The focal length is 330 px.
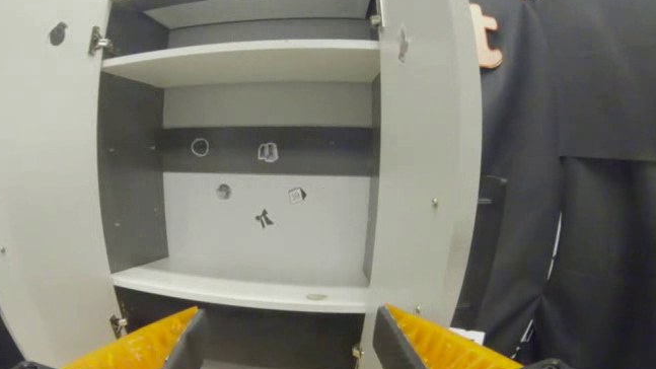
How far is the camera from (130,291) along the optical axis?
0.56 m

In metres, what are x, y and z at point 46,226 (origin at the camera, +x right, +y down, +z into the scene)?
(-0.425, 0.073, 0.354)

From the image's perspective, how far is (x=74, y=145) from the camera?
1.371ft

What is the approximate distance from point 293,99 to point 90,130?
48.0 centimetres

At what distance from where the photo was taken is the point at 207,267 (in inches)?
30.19

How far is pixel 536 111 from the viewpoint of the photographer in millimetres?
960

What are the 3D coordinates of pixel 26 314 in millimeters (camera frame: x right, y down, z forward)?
(-436, 223, 285)

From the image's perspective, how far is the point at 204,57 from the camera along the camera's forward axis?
1.554 feet

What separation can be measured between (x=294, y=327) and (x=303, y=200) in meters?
0.36

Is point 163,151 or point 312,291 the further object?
point 163,151

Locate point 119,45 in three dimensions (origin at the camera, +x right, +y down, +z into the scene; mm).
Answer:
(-400, -318, 488)

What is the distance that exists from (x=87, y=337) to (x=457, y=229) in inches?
24.85

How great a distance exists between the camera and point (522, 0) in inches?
36.02

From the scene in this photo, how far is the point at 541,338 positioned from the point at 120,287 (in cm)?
148.6

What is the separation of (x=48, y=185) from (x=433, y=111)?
20.66 inches

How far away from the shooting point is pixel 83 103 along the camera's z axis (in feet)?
1.40

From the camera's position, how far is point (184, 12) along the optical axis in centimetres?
57.6

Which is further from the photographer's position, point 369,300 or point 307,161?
point 307,161

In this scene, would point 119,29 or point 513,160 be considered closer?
point 119,29

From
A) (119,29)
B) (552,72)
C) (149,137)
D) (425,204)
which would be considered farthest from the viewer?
(552,72)

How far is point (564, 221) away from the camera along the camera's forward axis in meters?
0.95

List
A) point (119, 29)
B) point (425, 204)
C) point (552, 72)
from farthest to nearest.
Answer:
point (552, 72) > point (119, 29) > point (425, 204)

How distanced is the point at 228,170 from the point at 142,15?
0.49m
